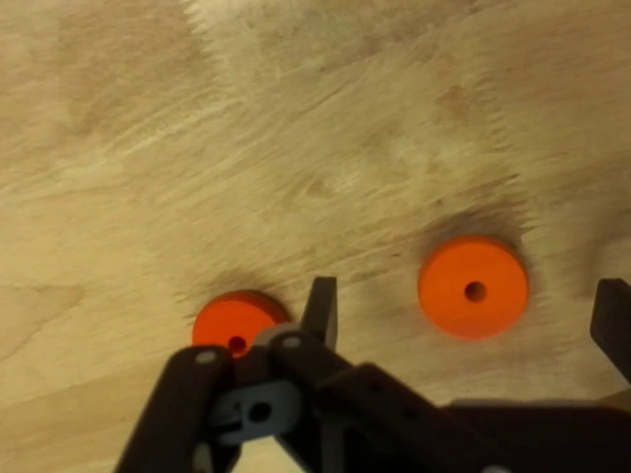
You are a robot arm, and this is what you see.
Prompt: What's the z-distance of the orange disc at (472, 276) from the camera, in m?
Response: 0.164

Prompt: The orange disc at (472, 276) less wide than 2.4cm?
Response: nope

